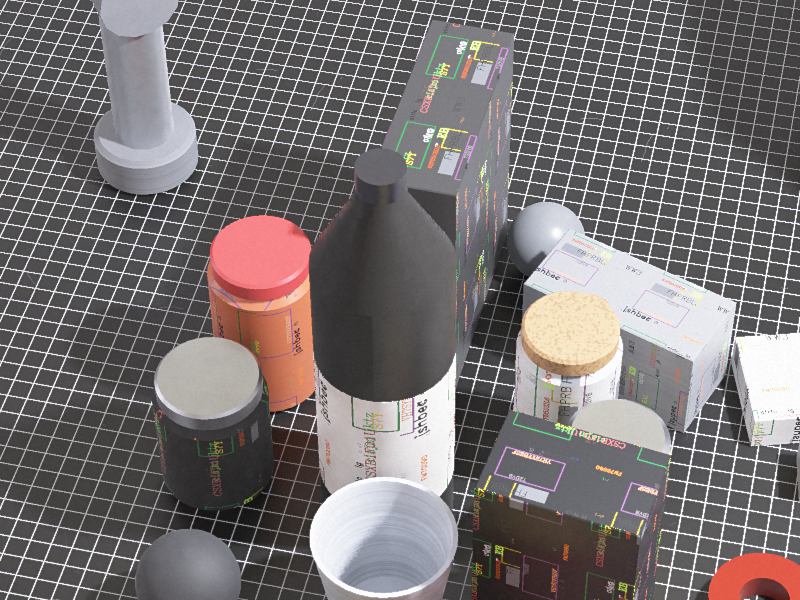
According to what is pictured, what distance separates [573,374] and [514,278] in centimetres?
22.8

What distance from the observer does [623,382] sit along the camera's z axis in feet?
5.11

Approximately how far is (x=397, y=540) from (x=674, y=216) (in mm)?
384

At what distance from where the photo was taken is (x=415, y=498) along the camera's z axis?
4.677 ft

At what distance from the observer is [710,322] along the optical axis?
1523mm

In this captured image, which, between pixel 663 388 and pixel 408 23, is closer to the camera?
pixel 663 388

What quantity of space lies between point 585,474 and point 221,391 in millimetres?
263

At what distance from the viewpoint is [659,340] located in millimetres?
1513

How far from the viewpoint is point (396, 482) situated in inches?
56.01

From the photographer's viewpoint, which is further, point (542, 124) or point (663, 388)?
point (542, 124)

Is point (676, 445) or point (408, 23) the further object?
point (408, 23)

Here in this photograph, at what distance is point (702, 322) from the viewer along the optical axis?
1.52m

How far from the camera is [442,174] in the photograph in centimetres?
144.8

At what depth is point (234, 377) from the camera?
4.803ft

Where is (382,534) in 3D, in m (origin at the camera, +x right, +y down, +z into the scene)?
(-0.011, 0.149, 1.452)

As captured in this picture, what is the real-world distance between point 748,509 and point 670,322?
0.13 meters

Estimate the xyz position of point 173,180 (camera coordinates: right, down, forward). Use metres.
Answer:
(-0.170, -0.090, 1.710)
